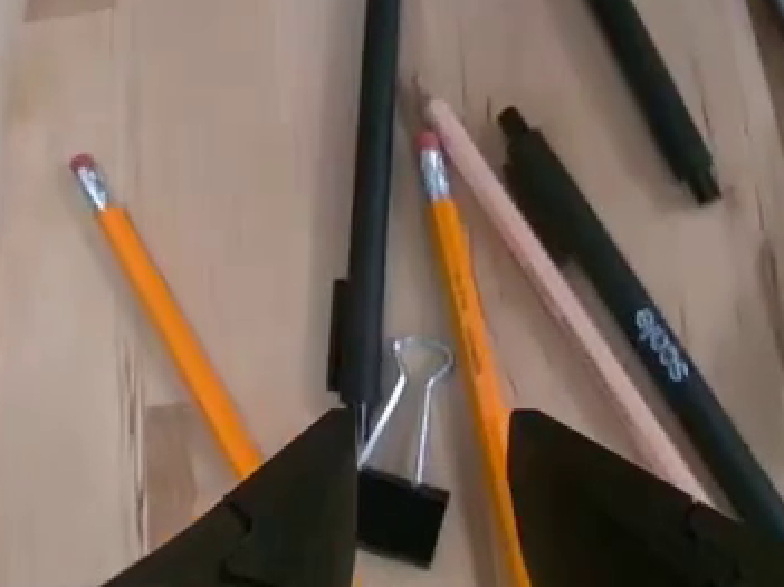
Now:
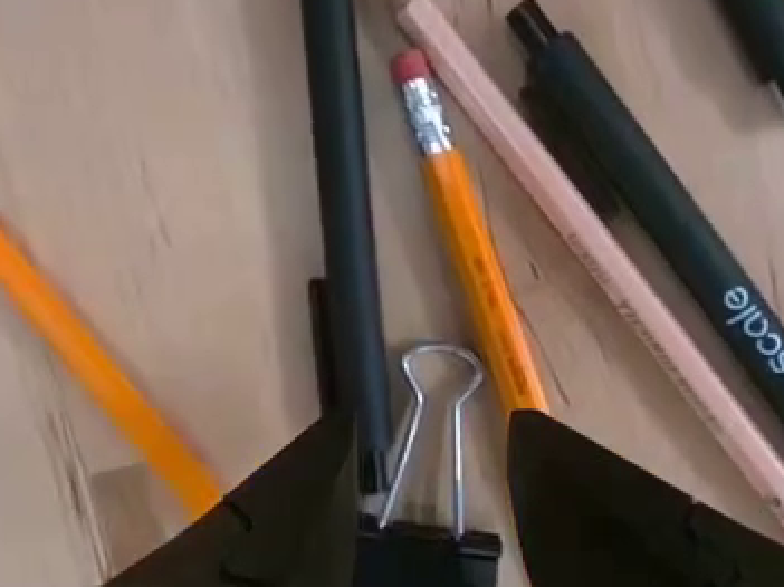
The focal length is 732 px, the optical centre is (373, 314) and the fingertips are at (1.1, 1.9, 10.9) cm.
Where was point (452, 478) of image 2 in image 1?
[419, 439]
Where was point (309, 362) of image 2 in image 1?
[325, 337]
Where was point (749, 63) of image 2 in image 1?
[668, 166]
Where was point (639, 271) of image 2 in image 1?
[578, 299]
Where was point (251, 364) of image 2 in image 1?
[284, 336]
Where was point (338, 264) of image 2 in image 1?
[357, 269]
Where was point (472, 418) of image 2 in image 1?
[440, 393]
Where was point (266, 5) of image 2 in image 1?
[337, 95]
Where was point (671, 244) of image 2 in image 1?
[601, 280]
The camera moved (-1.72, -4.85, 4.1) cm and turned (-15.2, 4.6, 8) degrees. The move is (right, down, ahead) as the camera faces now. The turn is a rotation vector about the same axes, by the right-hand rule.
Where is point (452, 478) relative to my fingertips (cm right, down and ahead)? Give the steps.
Match in image 1: (419, 439)
Lens distortion: small
Without the rotation = (419, 439) rotated by (15.2, -4.6, -8) degrees = (363, 240)
Parallax in y = 240 − 478 = -238 px
Pixels from centre = 240 − 314 = -74 px
Depth = (focal length × move down − pixels from centre × move ahead) ÷ parallax = (732 × (-4.85) − (-74) × 4.1) ÷ (-238) = (-3550.2 − (-303.4)) ÷ (-238) = -3246.8 ÷ (-238) = 13.6 cm
Right of the camera = (x − centre x) × depth ÷ focal length = (452 − 373) × 13.6 ÷ 732 = 1.5 cm
Down from the camera = (y − centre y) × depth ÷ focal length = (478 − 314) × 13.6 ÷ 732 = 3.0 cm
Offset = (right, down, depth) − fingertips = (1.5, 3.0, 13.6) − (1.1, 1.9, 10.9) = (0.4, 1.1, 2.7) cm
Between the fingers? no
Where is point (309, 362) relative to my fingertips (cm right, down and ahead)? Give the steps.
Match in image 1: (325, 337)
Lens distortion: small
Without the rotation = (325, 337) rotated by (15.2, -4.6, -8) degrees = (253, 151)
Parallax in y = 151 − 362 = -211 px
Pixels from centre = 151 − 314 = -163 px
Depth = (focal length × move down − pixels from centre × move ahead) ÷ parallax = (732 × (-4.85) − (-163) × 4.1) ÷ (-211) = (-3550.2 − (-668.3)) ÷ (-211) = -2881.9 ÷ (-211) = 13.7 cm
Right of the camera = (x − centre x) × depth ÷ focal length = (309 − 373) × 13.7 ÷ 732 = -1.2 cm
Down from the camera = (y − centre y) × depth ÷ focal length = (362 − 314) × 13.7 ÷ 732 = 0.9 cm
Offset = (right, down, depth) − fingertips = (-1.2, 0.9, 13.7) − (1.1, 1.9, 10.9) = (-2.3, -1.0, 2.8) cm
Between the fingers? no
